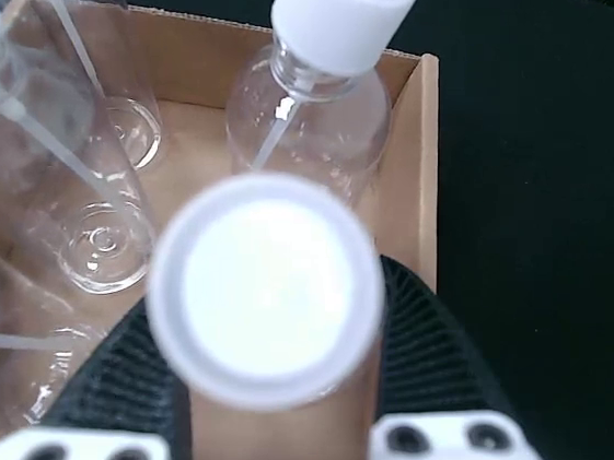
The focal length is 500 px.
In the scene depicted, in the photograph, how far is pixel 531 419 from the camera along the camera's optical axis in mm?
185

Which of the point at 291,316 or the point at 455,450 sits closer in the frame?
the point at 455,450

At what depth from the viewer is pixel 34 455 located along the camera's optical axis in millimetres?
77

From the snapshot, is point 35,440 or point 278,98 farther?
point 278,98

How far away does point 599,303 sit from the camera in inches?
8.00

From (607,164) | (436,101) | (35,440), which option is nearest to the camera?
(35,440)

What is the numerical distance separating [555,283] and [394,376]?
0.446 ft

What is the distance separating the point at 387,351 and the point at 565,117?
0.187 meters

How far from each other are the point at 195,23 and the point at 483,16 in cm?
15.9

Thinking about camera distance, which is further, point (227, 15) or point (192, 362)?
point (227, 15)

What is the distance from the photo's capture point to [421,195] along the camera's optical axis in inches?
6.06

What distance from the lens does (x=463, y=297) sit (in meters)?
0.200

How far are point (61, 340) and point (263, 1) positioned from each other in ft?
0.621

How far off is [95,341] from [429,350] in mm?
130

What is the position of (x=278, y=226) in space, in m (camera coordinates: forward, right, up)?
(0.104, -0.006, 0.001)

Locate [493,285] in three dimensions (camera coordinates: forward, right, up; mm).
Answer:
(203, 75, -22)

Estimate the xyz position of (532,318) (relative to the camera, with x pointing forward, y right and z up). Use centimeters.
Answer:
(19.8, 8.9, -3.5)

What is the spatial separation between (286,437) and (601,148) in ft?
0.621

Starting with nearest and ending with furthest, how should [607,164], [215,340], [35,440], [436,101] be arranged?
[35,440] < [215,340] < [436,101] < [607,164]

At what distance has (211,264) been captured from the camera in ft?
0.337

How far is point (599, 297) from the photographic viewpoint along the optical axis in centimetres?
20.4

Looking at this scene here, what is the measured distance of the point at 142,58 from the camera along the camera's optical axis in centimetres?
19.5

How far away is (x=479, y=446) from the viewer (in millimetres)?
82
